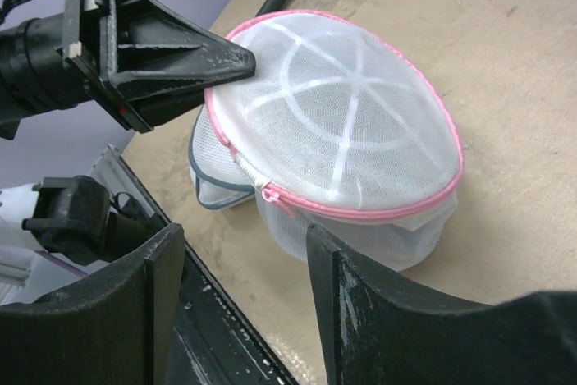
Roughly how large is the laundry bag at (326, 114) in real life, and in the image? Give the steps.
Actual size ≈ 19.2 cm
Edge pixels: (269, 14), (413, 264)
Apparent size = √((413 − 269)² + (264 − 14)²) = 289 px
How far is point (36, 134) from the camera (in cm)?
62.0
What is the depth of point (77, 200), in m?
0.391
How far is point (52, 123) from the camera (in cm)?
62.6
